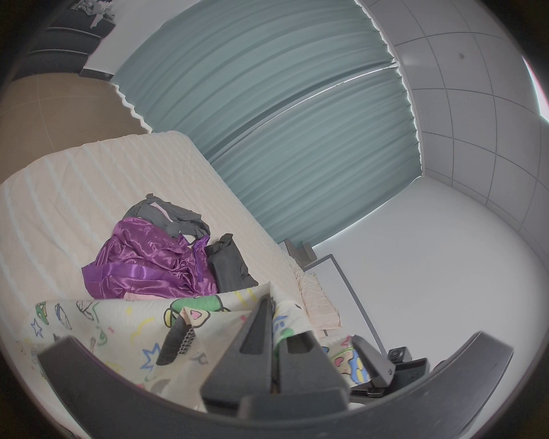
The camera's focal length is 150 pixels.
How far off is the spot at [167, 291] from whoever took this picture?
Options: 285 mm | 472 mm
285 mm

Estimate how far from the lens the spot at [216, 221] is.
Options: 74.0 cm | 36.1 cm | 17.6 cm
74.0 cm

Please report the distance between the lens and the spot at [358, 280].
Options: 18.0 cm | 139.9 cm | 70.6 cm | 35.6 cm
139.9 cm

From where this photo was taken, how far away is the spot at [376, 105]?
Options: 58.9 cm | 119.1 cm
119.1 cm

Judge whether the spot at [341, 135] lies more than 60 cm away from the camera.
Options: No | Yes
Yes

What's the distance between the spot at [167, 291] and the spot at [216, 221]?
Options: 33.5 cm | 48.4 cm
48.4 cm

